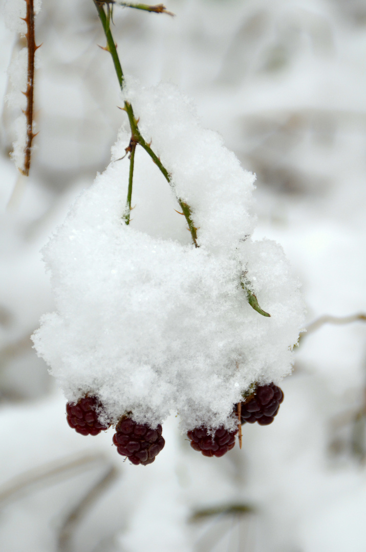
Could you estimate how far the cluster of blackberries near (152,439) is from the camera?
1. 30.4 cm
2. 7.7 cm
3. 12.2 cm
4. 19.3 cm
3
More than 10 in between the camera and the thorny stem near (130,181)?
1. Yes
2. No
2
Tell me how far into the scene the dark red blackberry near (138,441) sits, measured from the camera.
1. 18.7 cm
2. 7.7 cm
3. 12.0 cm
3
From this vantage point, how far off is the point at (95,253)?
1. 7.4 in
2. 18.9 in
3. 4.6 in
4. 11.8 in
3
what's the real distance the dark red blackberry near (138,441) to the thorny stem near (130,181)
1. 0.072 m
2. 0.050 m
1
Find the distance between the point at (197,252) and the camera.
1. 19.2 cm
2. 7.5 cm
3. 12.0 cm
3
